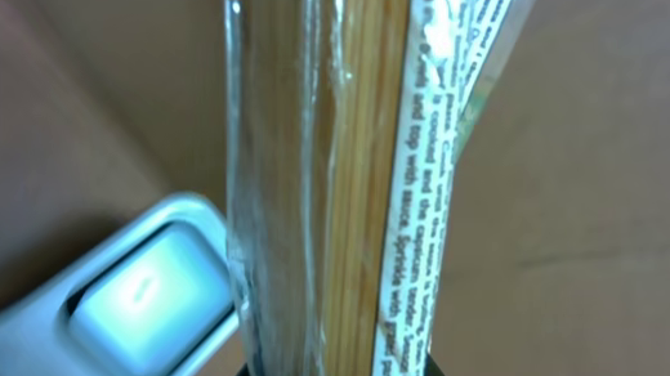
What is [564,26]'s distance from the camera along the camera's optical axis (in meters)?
0.184

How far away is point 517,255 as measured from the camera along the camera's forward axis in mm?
258

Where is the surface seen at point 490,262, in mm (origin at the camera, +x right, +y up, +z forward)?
(102, -48, 269)

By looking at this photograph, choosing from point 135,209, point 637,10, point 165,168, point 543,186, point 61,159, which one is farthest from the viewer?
point 165,168

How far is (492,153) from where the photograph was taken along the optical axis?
0.753 feet

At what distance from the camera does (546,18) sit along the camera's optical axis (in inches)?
7.29

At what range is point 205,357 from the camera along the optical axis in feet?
0.795

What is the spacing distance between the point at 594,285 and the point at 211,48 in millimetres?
279

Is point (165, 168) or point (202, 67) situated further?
point (165, 168)

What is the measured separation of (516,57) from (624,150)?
0.233 feet

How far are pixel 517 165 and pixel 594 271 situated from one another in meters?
0.083

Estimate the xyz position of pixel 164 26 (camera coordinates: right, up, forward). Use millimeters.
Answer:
(-110, 104, 272)

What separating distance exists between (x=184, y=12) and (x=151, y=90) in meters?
0.073

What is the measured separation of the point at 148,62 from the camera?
29.4cm

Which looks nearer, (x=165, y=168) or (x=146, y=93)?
(x=146, y=93)

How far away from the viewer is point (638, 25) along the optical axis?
173 mm

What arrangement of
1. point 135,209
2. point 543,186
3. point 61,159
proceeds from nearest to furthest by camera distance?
point 543,186 < point 61,159 < point 135,209

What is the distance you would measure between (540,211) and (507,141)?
0.049 meters

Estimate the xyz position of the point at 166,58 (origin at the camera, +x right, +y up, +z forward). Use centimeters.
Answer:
(-11.3, 8.8, 28.5)

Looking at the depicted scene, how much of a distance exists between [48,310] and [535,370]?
314 mm

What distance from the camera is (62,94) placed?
0.286 meters

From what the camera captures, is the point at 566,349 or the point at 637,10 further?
the point at 566,349

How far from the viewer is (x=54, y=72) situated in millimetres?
285
